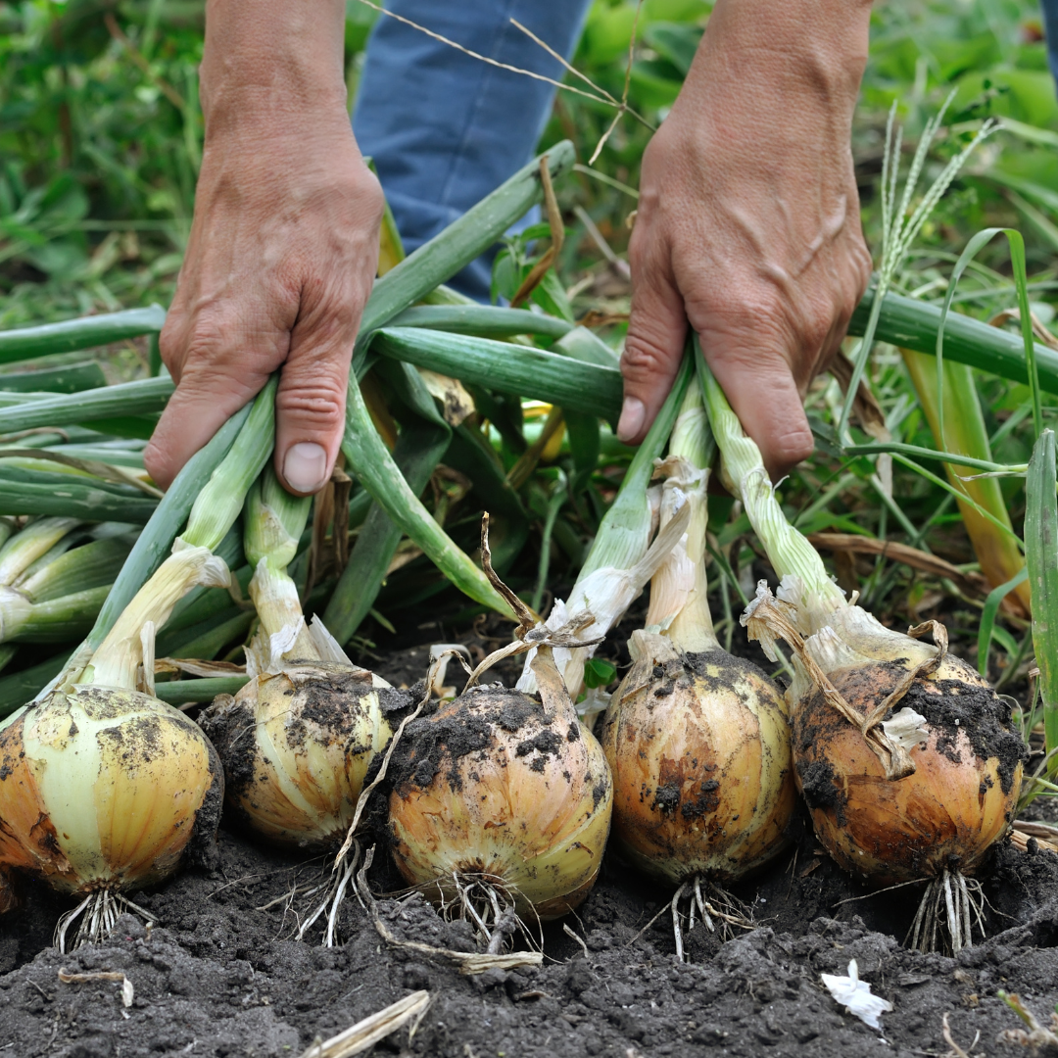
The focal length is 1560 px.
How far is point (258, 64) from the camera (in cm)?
63.9
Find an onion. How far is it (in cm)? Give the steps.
Position in the image: (877, 719)
Edges: (699, 360), (979, 918)
Size in pixels = √((979 - 699)² + (918 - 360)²) = 624 px
Real size ≈ 20.5 cm
Depth = focal length · real size / size in pixels = 1560 · 20.5 / 624 = 51.2 cm
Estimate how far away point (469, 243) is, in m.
0.697
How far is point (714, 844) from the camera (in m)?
0.527
